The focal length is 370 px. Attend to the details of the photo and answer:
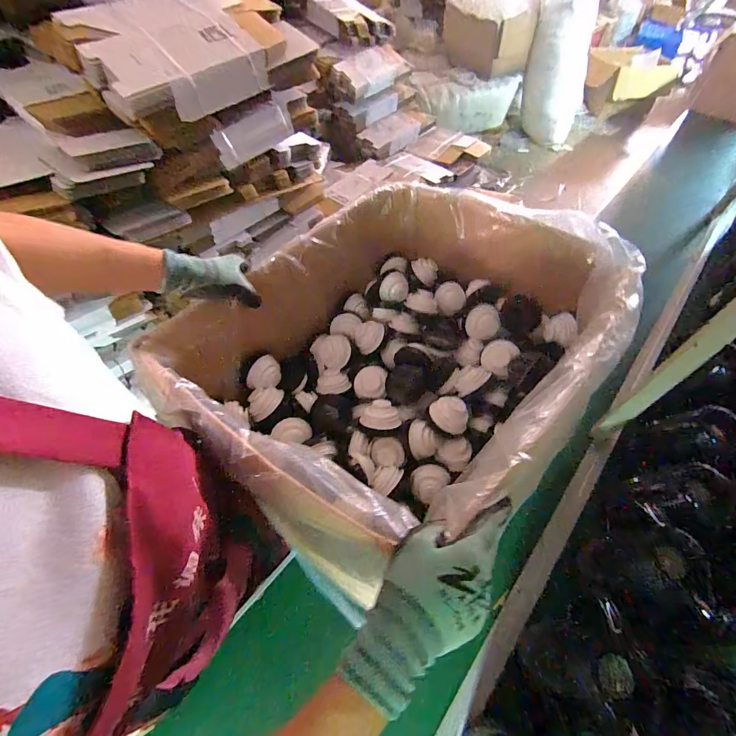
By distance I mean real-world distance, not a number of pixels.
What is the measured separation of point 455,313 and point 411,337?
0.106 metres

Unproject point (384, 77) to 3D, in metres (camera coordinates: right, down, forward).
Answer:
(0.106, -1.632, 2.105)

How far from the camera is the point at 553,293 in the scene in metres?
0.682

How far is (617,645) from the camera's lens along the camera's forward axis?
0.519 meters

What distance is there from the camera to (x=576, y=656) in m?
0.534

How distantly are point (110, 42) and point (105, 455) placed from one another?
1.128 metres

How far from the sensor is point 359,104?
82.18 inches

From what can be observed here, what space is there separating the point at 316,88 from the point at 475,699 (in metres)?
2.561

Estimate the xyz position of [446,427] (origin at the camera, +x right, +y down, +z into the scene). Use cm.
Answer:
(13.6, 10.0, 61.7)

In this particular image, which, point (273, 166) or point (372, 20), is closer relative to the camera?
point (273, 166)

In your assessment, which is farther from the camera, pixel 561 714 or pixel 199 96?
pixel 199 96

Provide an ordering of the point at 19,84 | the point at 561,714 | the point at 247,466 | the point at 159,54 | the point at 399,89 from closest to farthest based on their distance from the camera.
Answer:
the point at 247,466 → the point at 561,714 → the point at 159,54 → the point at 19,84 → the point at 399,89

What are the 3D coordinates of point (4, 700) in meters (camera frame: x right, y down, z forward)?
(-0.162, 0.149, 0.173)

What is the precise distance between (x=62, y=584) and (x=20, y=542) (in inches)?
1.27

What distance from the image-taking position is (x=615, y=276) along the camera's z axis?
53.7cm

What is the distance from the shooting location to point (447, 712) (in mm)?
546

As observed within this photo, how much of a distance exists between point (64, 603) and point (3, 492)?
67 millimetres

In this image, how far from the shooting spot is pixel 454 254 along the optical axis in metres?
0.779

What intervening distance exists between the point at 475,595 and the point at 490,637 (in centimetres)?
43.8

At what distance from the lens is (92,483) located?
214 millimetres

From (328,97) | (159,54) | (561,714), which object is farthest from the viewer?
(328,97)

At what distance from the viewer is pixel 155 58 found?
2.923 feet

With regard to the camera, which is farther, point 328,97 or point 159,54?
point 328,97
